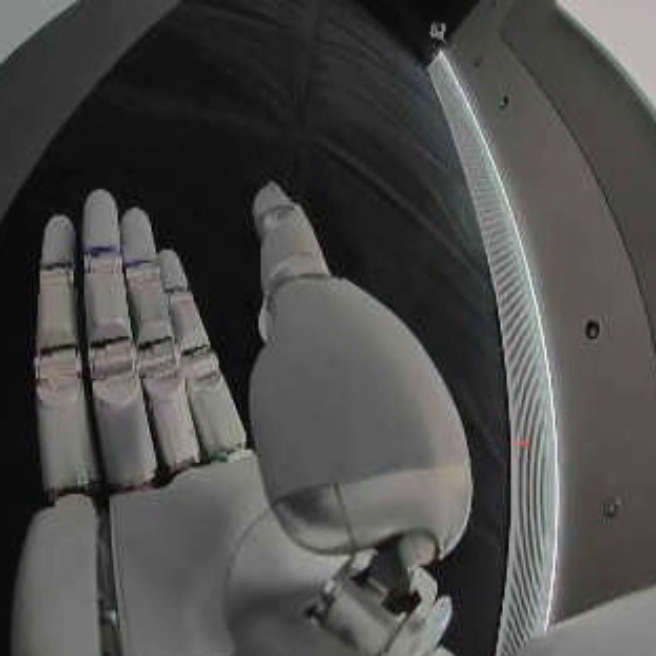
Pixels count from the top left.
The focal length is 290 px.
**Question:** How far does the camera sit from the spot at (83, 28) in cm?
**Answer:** About 15.5 centimetres.

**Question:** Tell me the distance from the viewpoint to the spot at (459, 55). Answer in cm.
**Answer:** About 221.6 centimetres.

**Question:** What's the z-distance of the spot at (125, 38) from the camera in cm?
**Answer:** About 25.5 centimetres.

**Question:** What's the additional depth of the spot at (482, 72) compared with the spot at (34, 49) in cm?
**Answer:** About 184.7 centimetres.

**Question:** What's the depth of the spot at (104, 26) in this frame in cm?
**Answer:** About 19.1 centimetres.

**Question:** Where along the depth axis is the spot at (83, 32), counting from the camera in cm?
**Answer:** About 15.9 centimetres.

